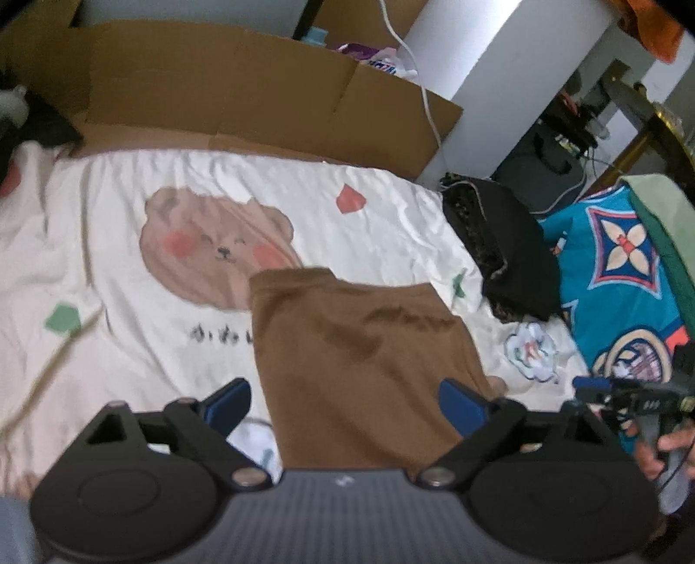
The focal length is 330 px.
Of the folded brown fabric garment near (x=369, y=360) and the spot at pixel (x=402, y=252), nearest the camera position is the folded brown fabric garment near (x=369, y=360).
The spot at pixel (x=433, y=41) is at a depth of 0.533 m.
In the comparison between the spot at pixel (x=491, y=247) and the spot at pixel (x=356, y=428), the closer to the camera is the spot at pixel (x=356, y=428).
